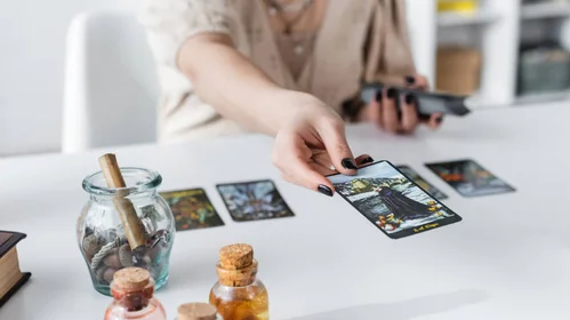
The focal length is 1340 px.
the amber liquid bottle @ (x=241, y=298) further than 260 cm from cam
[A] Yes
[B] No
B
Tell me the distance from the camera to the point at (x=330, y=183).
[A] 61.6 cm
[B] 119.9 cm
B
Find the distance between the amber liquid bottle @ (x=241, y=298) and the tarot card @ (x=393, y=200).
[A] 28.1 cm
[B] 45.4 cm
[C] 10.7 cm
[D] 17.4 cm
D
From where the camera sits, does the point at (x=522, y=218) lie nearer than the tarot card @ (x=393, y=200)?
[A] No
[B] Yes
A
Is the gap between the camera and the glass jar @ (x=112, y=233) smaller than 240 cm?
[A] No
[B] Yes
B
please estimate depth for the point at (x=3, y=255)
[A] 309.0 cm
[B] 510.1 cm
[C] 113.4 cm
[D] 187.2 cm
C
